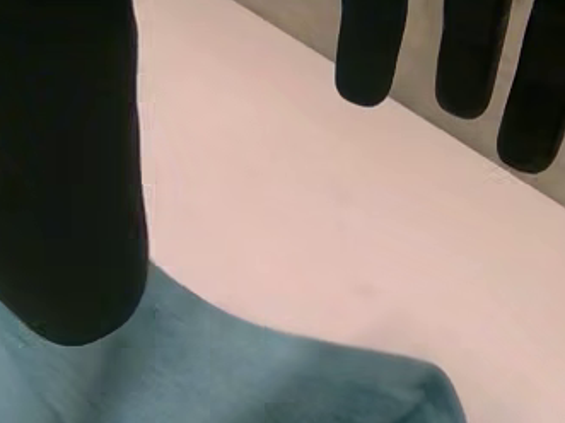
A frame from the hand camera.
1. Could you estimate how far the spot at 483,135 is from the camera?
69.6 centimetres.
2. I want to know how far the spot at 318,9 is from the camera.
77.6 centimetres.
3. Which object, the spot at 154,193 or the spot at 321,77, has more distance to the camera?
The spot at 321,77.
